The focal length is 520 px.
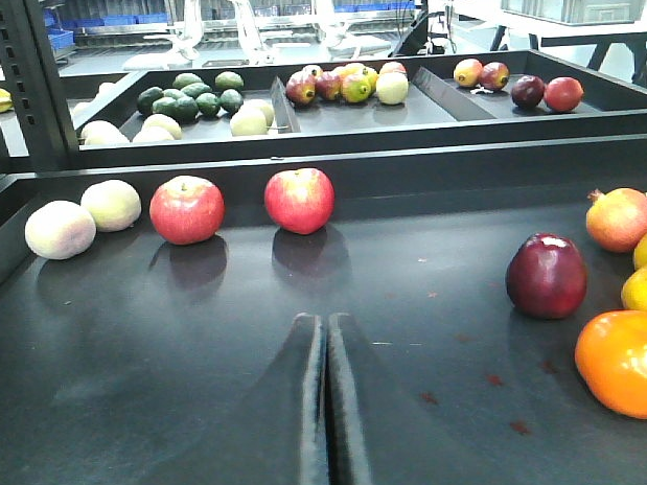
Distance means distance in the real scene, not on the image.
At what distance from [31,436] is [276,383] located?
447 mm

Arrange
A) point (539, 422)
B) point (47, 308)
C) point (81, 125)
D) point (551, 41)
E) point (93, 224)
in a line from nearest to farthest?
1. point (539, 422)
2. point (47, 308)
3. point (93, 224)
4. point (81, 125)
5. point (551, 41)

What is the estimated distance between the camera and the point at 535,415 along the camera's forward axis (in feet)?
1.442

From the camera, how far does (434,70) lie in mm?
1555

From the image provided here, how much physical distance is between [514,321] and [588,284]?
0.124 meters

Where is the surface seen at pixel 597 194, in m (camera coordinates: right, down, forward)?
(0.345, -0.060, 0.656)

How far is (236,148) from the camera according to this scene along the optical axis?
0.907 m

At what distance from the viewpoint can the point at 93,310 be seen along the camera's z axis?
1.967 feet

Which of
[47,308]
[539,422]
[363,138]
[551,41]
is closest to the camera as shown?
[539,422]

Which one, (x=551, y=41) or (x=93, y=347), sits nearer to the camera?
(x=93, y=347)

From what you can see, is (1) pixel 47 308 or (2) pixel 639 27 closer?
(1) pixel 47 308

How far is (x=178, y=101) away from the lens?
1255 millimetres

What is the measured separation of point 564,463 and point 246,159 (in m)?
0.688

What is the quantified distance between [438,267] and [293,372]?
58.1cm

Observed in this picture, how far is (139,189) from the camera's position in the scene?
815mm

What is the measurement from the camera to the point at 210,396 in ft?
1.561

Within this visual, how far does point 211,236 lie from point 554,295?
462 millimetres

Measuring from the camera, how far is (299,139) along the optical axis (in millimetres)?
906

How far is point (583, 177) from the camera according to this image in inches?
33.70

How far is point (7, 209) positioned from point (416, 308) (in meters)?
0.609

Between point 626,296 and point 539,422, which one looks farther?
point 626,296

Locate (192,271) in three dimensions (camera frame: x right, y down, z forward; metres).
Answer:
(-0.169, 0.037, 0.670)

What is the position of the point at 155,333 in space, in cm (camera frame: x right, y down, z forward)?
(-17.9, 9.7, 55.8)
